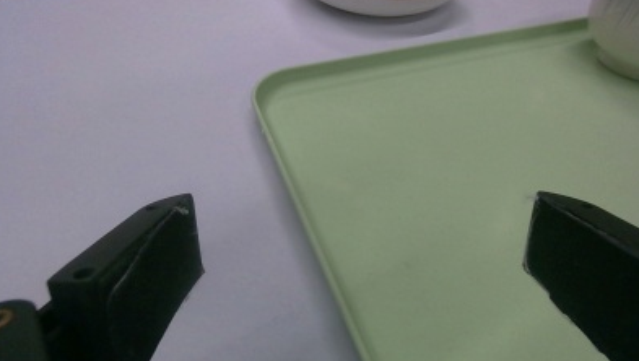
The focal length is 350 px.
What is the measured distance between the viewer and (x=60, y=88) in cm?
24.6

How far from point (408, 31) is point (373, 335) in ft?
0.91

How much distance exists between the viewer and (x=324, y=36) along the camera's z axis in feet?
1.03

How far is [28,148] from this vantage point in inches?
8.16

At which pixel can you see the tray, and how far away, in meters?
(413, 182), 0.201 meters

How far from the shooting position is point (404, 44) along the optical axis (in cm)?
31.1

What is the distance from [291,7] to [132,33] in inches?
5.79

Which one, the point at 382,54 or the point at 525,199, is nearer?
the point at 525,199

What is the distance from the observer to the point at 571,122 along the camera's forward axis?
0.24 meters

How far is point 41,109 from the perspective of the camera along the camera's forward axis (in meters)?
0.23

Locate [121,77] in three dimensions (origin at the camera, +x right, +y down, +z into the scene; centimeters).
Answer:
(-14.5, -7.5, 26.0)

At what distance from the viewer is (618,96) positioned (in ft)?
0.87

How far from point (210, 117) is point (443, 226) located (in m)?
0.16

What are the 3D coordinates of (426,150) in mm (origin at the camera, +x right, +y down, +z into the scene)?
(67, -19, 218)

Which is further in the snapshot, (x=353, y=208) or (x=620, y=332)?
(x=353, y=208)

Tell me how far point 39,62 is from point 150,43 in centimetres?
7.8

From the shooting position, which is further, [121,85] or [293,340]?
[121,85]

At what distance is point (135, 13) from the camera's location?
325mm
